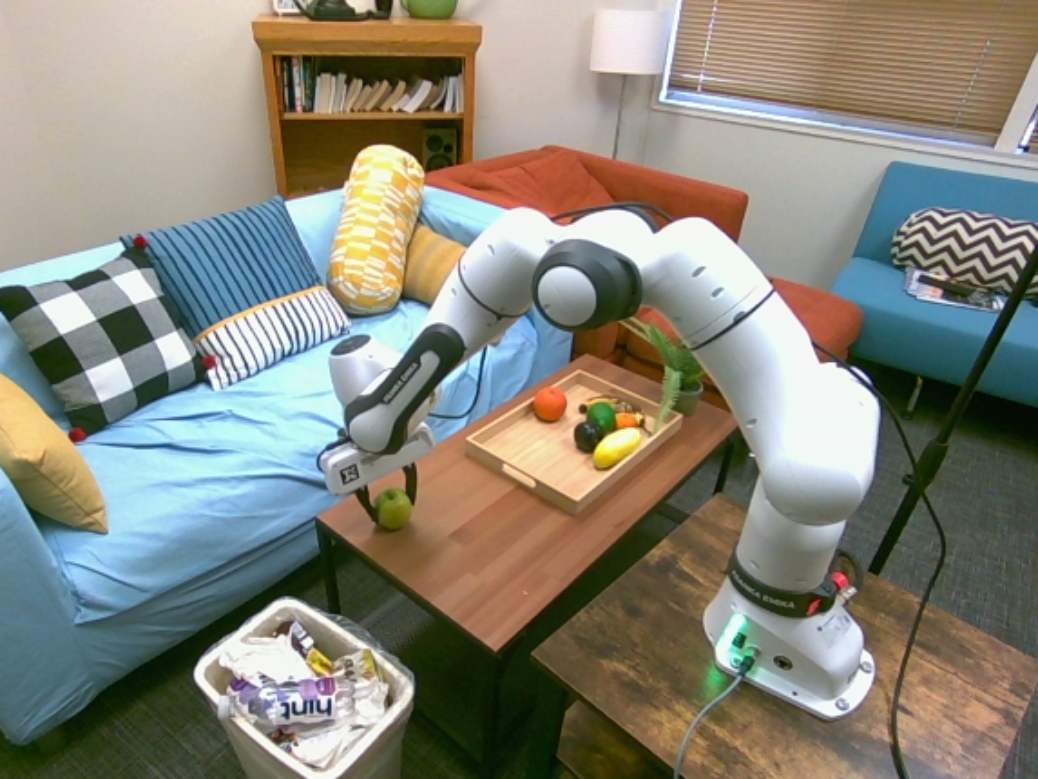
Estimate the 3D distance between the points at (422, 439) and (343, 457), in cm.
14.8
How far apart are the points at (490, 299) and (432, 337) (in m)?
0.092
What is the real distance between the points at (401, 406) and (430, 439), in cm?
26.4
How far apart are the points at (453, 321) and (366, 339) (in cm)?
22.9
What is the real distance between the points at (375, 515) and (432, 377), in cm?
40.6
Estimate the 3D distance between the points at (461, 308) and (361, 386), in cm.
26.1
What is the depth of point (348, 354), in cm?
110.0
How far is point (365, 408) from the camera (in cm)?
102.7
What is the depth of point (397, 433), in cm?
103.1
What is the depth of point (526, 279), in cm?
88.4
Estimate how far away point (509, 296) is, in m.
0.901
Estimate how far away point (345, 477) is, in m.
1.211
